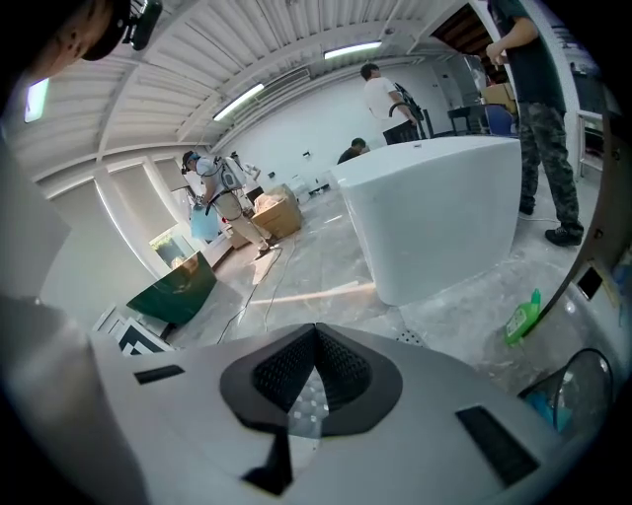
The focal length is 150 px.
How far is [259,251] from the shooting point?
79.95 inches

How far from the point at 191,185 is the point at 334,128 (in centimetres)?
375.1

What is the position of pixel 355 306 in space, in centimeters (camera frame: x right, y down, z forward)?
(20.8, 29.0, 72.6)

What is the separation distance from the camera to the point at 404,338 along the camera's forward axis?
1.578ft

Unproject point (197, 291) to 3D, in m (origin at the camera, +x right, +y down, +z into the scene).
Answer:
(-1.516, 0.529, 1.567)

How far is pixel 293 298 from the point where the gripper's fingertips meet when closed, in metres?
0.93

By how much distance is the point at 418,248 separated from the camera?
44.1 centimetres

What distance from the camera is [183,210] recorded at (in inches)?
87.71

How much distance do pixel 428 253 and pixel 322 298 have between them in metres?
0.62

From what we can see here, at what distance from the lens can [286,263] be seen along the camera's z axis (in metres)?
1.44

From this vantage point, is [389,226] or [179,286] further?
[179,286]

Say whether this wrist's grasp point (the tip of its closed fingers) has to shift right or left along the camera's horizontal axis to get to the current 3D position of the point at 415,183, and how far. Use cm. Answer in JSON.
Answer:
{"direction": "right", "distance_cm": 27.3}

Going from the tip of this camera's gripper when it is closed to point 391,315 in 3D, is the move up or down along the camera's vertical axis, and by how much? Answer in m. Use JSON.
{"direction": "down", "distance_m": 0.238}

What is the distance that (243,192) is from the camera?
9.310ft

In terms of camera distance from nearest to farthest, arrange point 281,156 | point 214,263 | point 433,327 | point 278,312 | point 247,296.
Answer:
point 433,327 → point 278,312 → point 247,296 → point 214,263 → point 281,156

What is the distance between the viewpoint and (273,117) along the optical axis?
10.128 feet

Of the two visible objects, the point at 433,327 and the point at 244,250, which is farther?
the point at 244,250

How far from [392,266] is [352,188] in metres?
0.31

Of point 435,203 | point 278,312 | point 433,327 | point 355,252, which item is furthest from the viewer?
point 355,252

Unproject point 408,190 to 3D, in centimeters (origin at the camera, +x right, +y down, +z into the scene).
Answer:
(24.9, -16.0, 34.7)

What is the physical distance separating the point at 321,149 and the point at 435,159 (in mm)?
4042

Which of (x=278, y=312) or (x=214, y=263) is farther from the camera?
(x=214, y=263)

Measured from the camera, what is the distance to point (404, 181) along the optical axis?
0.34 meters

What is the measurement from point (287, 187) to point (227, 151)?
294.1 cm

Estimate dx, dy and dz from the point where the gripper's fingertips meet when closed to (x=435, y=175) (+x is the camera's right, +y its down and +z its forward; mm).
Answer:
(333, -257, 206)

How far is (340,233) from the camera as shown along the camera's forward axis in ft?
4.78

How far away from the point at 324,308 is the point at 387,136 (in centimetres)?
202.9
